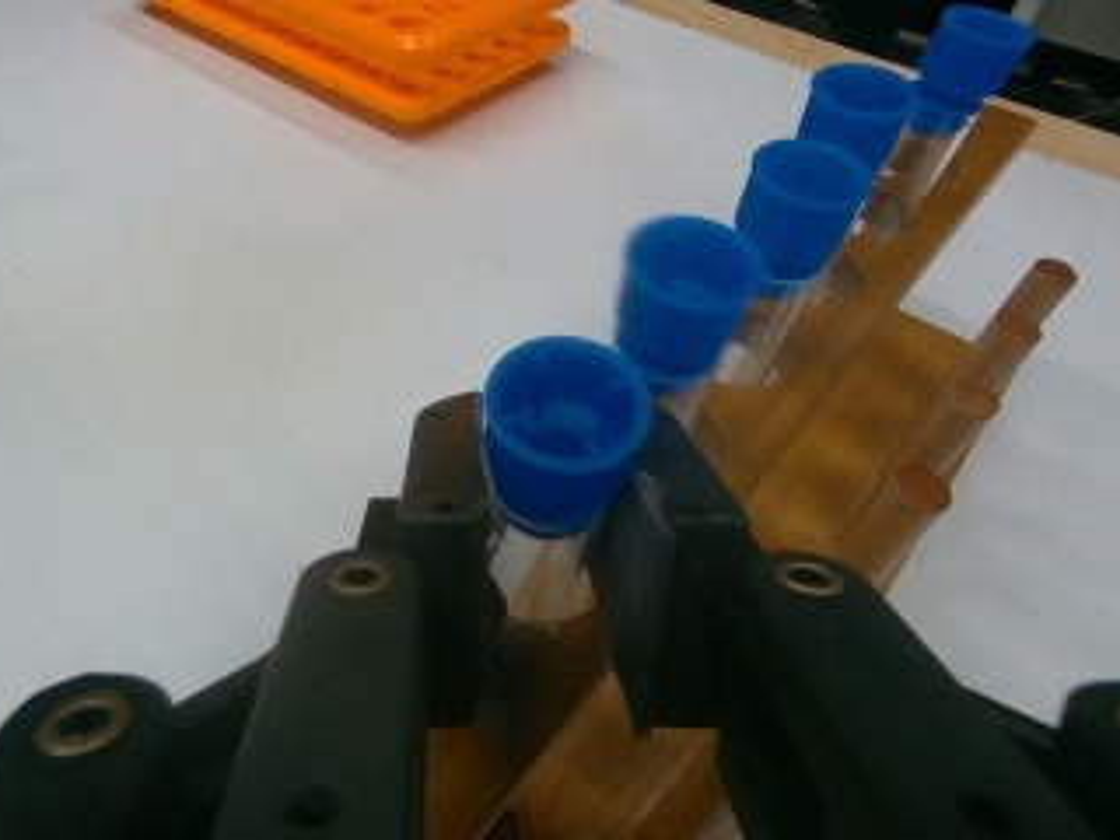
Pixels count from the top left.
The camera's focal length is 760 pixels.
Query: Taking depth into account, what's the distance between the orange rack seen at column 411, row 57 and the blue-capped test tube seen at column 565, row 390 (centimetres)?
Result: Roughly 27.2 cm
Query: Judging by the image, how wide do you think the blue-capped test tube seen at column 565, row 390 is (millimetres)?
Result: Roughly 15 mm
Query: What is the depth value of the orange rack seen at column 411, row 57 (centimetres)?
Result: Roughly 31.5 cm
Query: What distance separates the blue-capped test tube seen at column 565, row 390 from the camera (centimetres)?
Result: Roughly 8.8 cm
